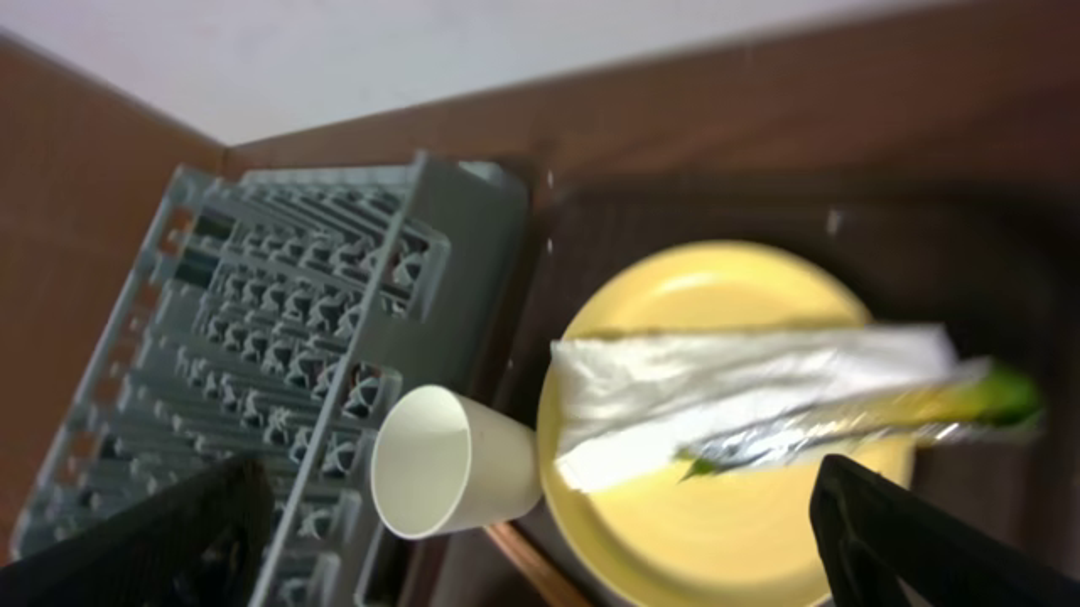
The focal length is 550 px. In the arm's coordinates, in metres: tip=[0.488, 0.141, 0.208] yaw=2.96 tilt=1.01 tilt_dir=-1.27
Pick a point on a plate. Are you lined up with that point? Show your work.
Plate: at (702, 540)
Spot straight below the gripper: (806, 529)
Offset right in the picture ≈ -0.049 m
Offset up in the picture ≈ -0.005 m
Picture right, in the arm's axes = (cos(yaw), sin(yaw)) = (cos(2.96), sin(2.96)) = (-0.984, 0.181)
Picture up, in the arm's axes = (-sin(yaw), cos(yaw)) = (-0.181, -0.984)
Move = offset right · picture right + offset up · picture up = -0.049 · (-0.984, 0.181) + (-0.005) · (-0.181, -0.984) = (0.049, -0.004) m
New position = tip + move = (0.488, 0.141) + (0.049, -0.004) = (0.537, 0.137) m
Length of the move = √(0.049² + (-0.004)²) = 0.049 m
Lined up (within 0.02 m)? 0.049 ≥ 0.02, so no
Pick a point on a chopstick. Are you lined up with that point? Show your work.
Chopstick: at (534, 565)
Spot straight below the gripper: (806, 529)
Offset right in the picture ≈ -0.149 m
Offset up in the picture ≈ -0.018 m
Picture right, in the arm's axes = (cos(yaw), sin(yaw)) = (cos(2.96), sin(2.96)) = (-0.984, 0.181)
Picture up, in the arm's axes = (-sin(yaw), cos(yaw)) = (-0.181, -0.984)
Move = offset right · picture right + offset up · picture up = -0.149 · (-0.984, 0.181) + (-0.018) · (-0.181, -0.984) = (0.150, -0.009) m
New position = tip + move = (0.488, 0.141) + (0.150, -0.009) = (0.638, 0.132) m
Length of the move = √(0.150² + (-0.009)²) = 0.150 m
Lined up (within 0.02 m)? 0.150 ≥ 0.02, so no
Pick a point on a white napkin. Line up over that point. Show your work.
White napkin: at (658, 390)
Spot straight below the gripper: (806, 529)
Offset right in the picture ≈ -0.058 m
Offset up in the picture ≈ 0.069 m
Picture right, in the arm's axes = (cos(yaw), sin(yaw)) = (cos(2.96), sin(2.96)) = (-0.984, 0.181)
Picture up, in the arm's axes = (-sin(yaw), cos(yaw)) = (-0.181, -0.984)
Move = offset right · picture right + offset up · picture up = -0.058 · (-0.984, 0.181) + 0.069 · (-0.181, -0.984) = (0.045, -0.078) m
New position = tip + move = (0.488, 0.141) + (0.045, -0.078) = (0.533, 0.063) m
Length of the move = √(0.045² + (-0.078)²) = 0.090 m
Lined up before moving (within 0.02 m)? 0.090 ≥ 0.02, so no
